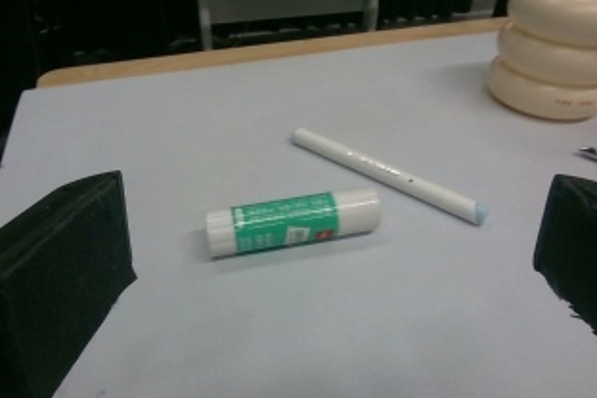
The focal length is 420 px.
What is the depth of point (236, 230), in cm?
21.9
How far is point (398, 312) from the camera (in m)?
0.203
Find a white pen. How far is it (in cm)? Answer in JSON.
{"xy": [442, 198], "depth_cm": 25.8}
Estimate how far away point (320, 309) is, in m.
0.204
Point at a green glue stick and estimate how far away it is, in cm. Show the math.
Pixel: (249, 228)
Opposite edges: (207, 235), (379, 208)
Apparent size = sqrt((379 - 207)^2 + (235 - 208)^2) = 174 px
Actual size ≈ 9.6 cm
Depth = focal length * actual size / apparent size = 420 * 9.6 / 174 = 23.2 cm
